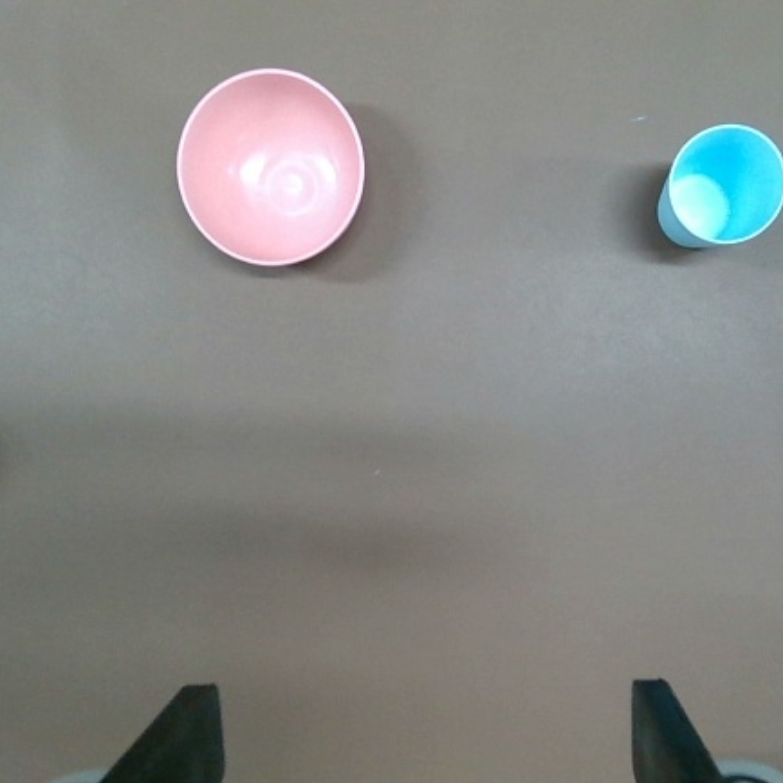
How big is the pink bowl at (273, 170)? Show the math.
Actual size ≈ 13.5 cm
Edges: (270, 69), (270, 264)
Apparent size = 264 - 69 = 195 px
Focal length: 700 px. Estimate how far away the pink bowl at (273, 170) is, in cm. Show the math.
Depth = focal length × actual size / apparent size = 700 × 13.5 / 195 = 48.5 cm
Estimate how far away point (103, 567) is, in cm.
58.9
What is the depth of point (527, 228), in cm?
54.4
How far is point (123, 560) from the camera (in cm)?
58.8
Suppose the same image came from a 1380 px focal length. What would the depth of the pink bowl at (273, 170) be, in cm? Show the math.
Depth = focal length × actual size / apparent size = 1380 × 13.5 / 195 = 95.5 cm
